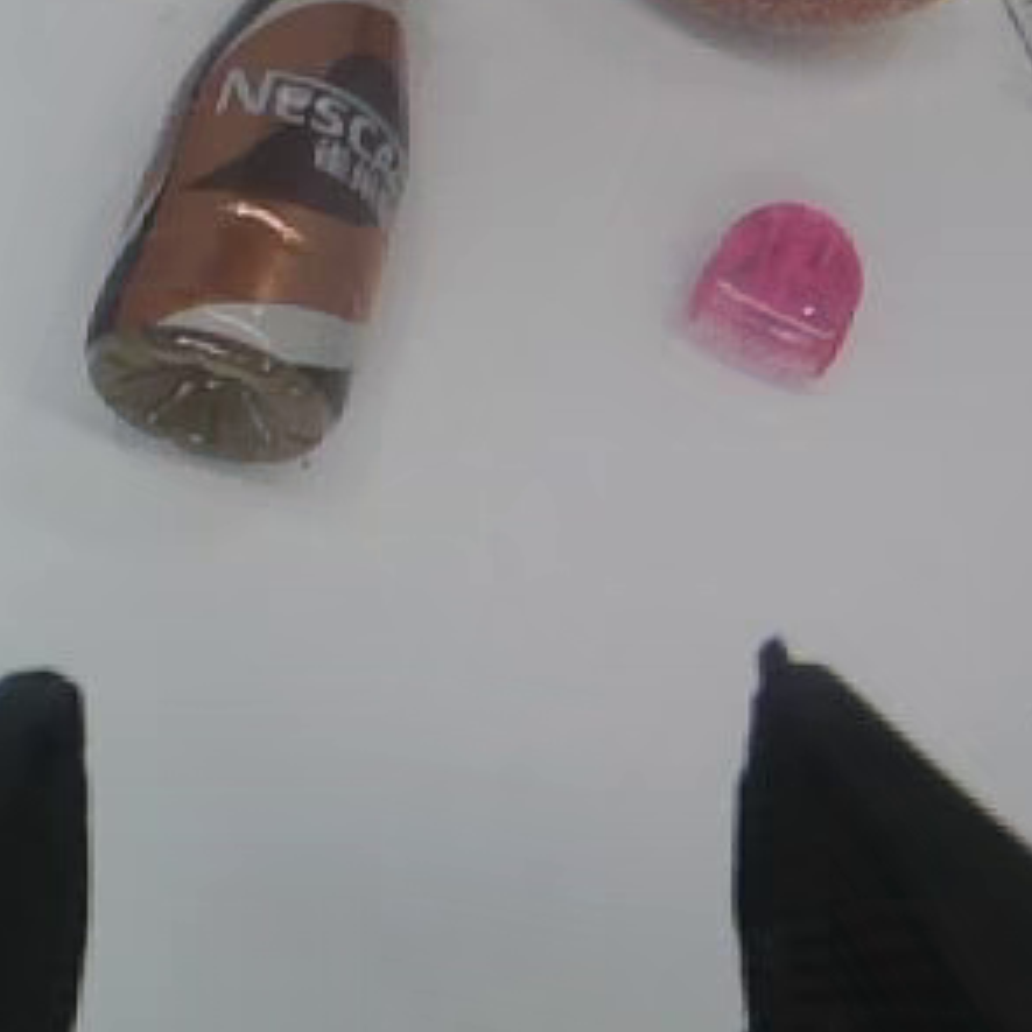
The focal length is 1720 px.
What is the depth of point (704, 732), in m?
0.383
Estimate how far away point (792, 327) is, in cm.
41.3
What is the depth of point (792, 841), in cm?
10.6
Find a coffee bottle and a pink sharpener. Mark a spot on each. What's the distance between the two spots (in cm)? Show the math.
Coffee bottle: pixel (229, 316), depth ≈ 34.8 cm
Pink sharpener: pixel (781, 281), depth ≈ 41.7 cm
Offset across the image ≈ 12.8 cm
Depth offset = 41.7 - 34.8 = 6.9 cm
Total distance = √(offset across the image² + depth offset²) = √(12.8² + 6.9²) = 14.5 cm
